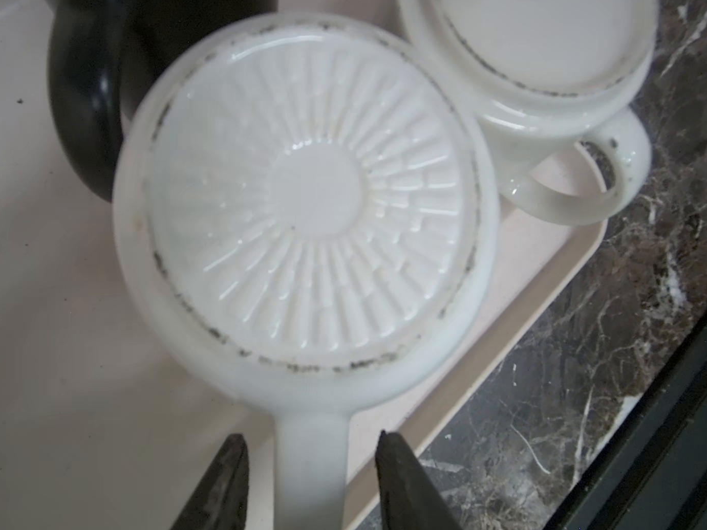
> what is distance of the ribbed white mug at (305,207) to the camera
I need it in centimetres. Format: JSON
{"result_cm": 7.4}
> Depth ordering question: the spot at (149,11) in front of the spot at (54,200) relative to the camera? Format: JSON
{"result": true}
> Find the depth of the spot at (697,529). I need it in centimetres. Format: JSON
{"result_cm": 18.6}
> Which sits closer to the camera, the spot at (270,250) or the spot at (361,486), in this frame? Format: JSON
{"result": "spot at (270,250)"}
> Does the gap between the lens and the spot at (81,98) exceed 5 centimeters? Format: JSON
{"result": true}
